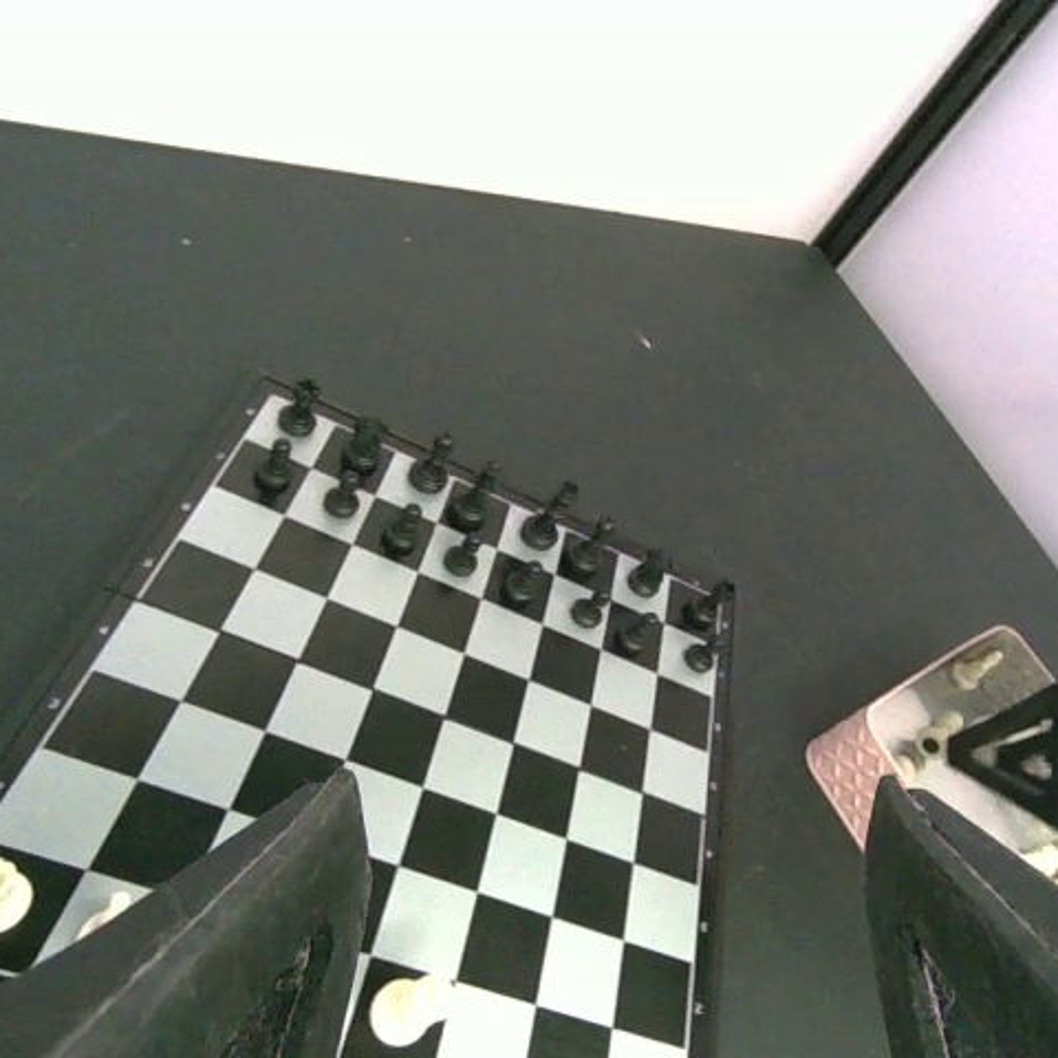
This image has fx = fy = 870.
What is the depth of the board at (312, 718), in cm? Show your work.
Physical size ≈ 27.4 cm
Endpoints: (55, 679), (719, 780)
Size in pixels = √((719 − 55)² + (780 − 679)²) = 672 px
Distance from the camera = focal length × physical size / size in pixels = 870 × 27.4 / 672 = 35.5 cm
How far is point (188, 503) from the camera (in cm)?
36.1
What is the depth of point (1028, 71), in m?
0.745
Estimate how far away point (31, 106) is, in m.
0.481
